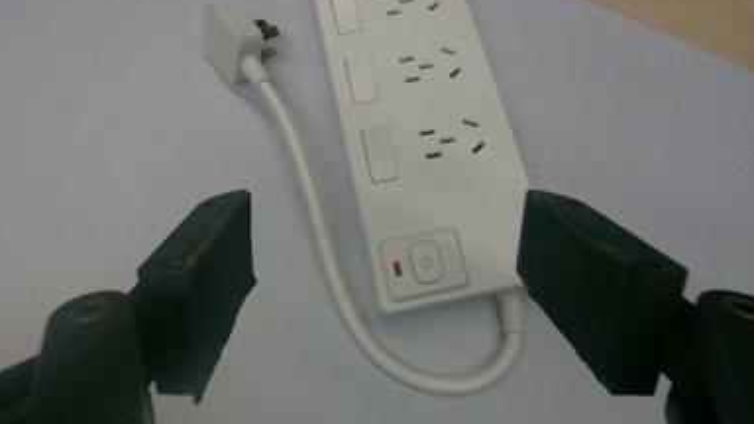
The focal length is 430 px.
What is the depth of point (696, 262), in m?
0.222
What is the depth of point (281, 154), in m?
0.242
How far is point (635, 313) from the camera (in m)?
0.068
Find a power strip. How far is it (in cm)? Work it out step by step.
Pixel: (438, 177)
Opposite edges: (343, 138), (499, 103)
Apparent size = sqrt((499 - 343)^2 + (138 - 103)^2) = 160 px
Real size: about 8.3 cm
Distance = focal length * real size / apparent size = 430 * 8.3 / 160 = 22.3 cm
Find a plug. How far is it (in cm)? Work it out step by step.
Pixel: (236, 34)
Opposite edges: (207, 9), (255, 58)
Apparent size = sqrt((255 - 207)^2 + (58 - 9)^2) = 69 px
Real size: about 3.8 cm
Distance = focal length * real size / apparent size = 430 * 3.8 / 69 = 23.7 cm
